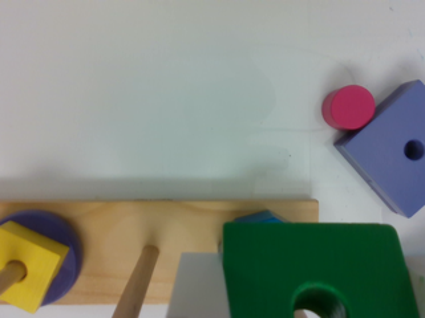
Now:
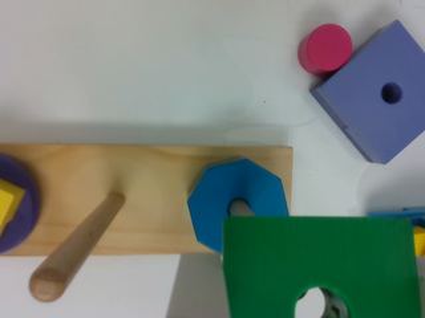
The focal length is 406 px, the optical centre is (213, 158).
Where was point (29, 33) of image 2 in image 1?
[71, 98]
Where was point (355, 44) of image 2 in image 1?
[377, 101]
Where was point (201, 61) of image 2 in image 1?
[229, 119]
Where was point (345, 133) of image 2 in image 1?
[370, 185]
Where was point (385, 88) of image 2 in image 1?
[408, 144]
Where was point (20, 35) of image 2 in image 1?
[62, 99]
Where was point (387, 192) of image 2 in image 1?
[411, 241]
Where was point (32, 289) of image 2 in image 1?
out of view
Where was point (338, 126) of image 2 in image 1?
[362, 178]
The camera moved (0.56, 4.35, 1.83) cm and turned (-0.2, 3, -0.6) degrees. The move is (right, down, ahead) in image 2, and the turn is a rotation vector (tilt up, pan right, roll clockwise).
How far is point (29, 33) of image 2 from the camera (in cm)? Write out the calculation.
Match in image 1: (71, 98)
Lens distortion: small
With the camera's turn undone = (71, 98) rotated by (0.2, -3, 0.6) degrees = (47, 94)
Disparity in y = 94 - 33 = 61 px
Pixels from centre = 94 - 158 = -64 px
Depth = (focal length × move down - pixels from centre × move ahead) / disparity = (406 × 4.35 - (-64) × 1.83) / 61 = (1766.1 - (-117.12)) / 61 = 1883.22 / 61 = 30.9 cm
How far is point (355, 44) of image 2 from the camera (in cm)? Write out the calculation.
Match in image 1: (377, 101)
Lens distortion: small
With the camera's turn undone = (377, 101) rotated by (0.2, -3, 0.6) degrees = (353, 102)
Disparity in y = 102 - 44 = 58 px
Pixels from centre = 102 - 158 = -56 px
Depth = (focal length × move down - pixels from centre × move ahead) / disparity = (406 × 4.35 - (-56) × 1.83) / 58 = (1766.1 - (-102.48)) / 58 = 1868.58 / 58 = 32.2 cm
